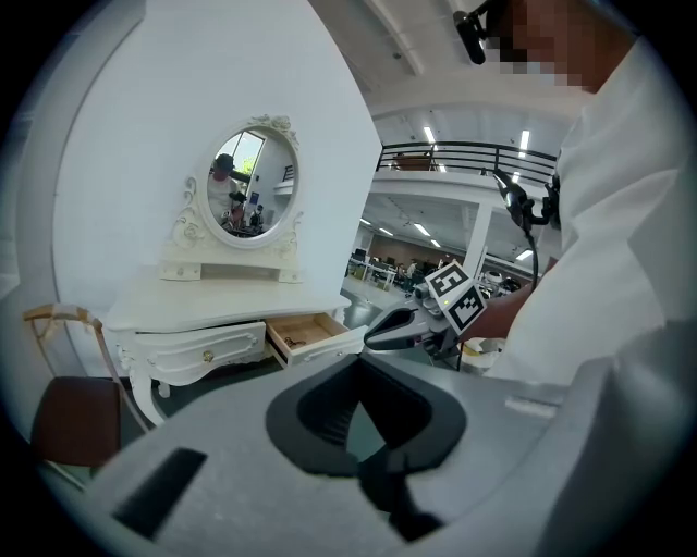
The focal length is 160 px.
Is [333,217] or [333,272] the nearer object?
[333,217]

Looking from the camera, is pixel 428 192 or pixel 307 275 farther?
pixel 428 192

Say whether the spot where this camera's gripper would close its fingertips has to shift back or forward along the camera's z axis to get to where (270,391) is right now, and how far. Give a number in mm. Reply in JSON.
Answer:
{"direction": "back", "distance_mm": 51}

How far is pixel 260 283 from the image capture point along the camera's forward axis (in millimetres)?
761

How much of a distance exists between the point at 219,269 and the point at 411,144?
436.9cm

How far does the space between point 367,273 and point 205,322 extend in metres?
5.44

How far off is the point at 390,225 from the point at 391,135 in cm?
276.4

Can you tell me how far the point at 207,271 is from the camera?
632mm

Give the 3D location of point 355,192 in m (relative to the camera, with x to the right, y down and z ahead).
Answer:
(0.018, -0.707, 1.261)

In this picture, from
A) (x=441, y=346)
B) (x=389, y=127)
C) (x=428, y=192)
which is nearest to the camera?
(x=441, y=346)

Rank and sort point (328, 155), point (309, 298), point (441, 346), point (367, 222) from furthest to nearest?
point (367, 222)
point (328, 155)
point (309, 298)
point (441, 346)

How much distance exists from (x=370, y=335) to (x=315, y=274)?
0.99 meters

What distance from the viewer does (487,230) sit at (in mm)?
2034

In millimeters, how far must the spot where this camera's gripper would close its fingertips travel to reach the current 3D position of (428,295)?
192

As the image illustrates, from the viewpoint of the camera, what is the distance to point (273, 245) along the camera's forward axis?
0.87 m

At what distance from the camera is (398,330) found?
260 millimetres

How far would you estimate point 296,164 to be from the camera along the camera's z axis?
0.81 metres

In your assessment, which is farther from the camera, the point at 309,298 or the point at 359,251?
the point at 359,251

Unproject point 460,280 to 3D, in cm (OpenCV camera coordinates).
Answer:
(15.9, 0.4, 21.9)

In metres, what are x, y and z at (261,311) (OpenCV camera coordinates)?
(-0.324, 0.122, 0.530)

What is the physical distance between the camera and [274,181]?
2.613 feet

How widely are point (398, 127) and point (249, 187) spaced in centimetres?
431.7

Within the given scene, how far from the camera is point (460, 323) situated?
0.703ft

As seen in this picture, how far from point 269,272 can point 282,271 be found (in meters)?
0.10

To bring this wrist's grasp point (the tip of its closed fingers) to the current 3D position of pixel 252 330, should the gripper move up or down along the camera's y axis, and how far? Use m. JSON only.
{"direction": "down", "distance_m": 0.123}

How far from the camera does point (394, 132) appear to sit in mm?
3244

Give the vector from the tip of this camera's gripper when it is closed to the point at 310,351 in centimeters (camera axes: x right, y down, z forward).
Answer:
(-14.3, 18.4, 37.4)
